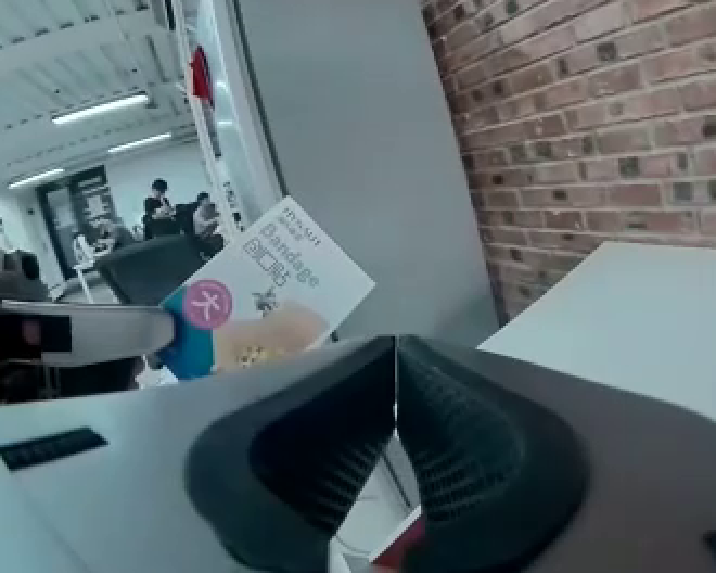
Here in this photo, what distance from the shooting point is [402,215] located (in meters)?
0.78

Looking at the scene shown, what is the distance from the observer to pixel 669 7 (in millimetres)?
267

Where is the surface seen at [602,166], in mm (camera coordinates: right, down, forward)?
(515, -226, 548)

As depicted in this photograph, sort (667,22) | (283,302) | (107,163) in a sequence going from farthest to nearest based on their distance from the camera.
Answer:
(107,163), (667,22), (283,302)

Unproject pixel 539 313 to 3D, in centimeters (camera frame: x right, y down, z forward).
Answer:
(30.4, 5.9, 52.6)

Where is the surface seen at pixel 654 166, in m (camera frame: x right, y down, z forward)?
(0.563, -0.193, 0.451)

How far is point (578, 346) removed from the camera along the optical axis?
427 mm

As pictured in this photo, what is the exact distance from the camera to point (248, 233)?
212 millimetres

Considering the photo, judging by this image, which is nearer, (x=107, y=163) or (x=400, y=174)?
(x=400, y=174)

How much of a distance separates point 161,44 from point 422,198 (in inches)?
150.00

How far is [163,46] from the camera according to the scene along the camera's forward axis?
9.033 ft

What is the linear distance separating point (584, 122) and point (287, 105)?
63.3cm

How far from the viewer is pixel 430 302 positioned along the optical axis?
34.26 inches

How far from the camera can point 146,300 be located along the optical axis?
146.9cm

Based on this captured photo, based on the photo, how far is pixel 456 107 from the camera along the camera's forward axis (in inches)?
32.35

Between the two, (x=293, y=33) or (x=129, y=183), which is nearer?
(x=293, y=33)

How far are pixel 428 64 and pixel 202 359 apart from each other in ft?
2.80

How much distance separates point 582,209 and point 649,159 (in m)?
0.20

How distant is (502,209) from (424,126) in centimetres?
33.5

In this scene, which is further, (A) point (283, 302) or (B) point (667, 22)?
(B) point (667, 22)

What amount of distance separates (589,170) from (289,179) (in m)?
0.65

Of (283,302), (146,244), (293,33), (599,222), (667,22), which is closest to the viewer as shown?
(283,302)

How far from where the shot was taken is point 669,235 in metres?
0.49
